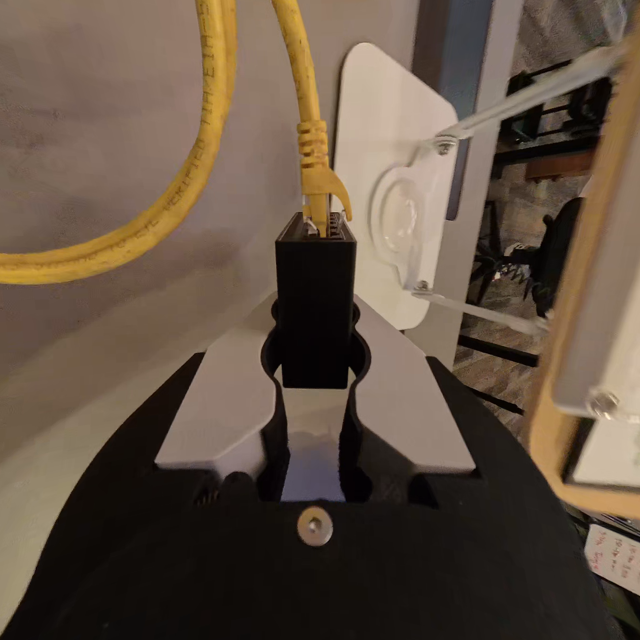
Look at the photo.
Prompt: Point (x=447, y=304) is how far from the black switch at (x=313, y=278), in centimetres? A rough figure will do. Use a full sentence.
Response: Point (x=447, y=304) lies at a distance from the black switch at (x=313, y=278) of about 20 cm.

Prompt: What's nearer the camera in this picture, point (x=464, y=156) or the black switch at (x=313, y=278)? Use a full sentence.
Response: When point (x=464, y=156) and the black switch at (x=313, y=278) are compared by distance to the camera, the closer is the black switch at (x=313, y=278).

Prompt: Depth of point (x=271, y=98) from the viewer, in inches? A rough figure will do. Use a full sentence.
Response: Relative to the camera, point (x=271, y=98) sits at a depth of 7 in.

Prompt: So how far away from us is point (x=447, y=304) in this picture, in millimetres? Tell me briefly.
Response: The depth of point (x=447, y=304) is 256 mm.

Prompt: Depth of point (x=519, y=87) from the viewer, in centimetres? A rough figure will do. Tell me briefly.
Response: From the lens, point (x=519, y=87) is about 161 cm away.

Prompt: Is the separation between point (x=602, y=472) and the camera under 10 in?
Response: yes

